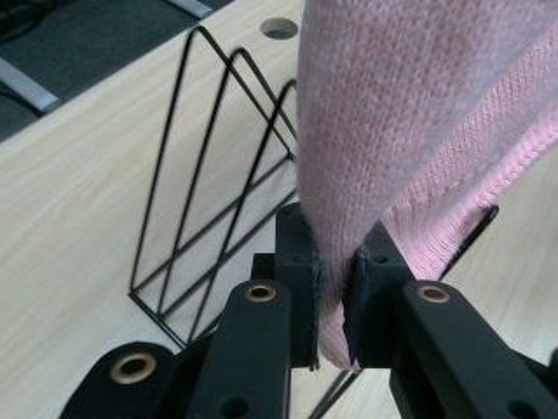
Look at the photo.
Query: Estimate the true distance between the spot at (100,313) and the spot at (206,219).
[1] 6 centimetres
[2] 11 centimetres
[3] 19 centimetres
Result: 2
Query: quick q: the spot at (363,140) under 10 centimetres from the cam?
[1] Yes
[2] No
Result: 1
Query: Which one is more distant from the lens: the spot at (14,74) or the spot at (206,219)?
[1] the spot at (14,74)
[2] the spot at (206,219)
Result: 1
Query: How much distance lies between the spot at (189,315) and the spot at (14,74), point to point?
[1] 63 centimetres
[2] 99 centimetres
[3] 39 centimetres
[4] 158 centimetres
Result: 4
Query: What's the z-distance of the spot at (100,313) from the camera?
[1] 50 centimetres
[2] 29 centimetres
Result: 2
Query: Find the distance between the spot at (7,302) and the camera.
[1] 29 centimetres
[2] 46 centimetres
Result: 1
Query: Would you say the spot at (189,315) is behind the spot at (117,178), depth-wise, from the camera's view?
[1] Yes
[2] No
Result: 2
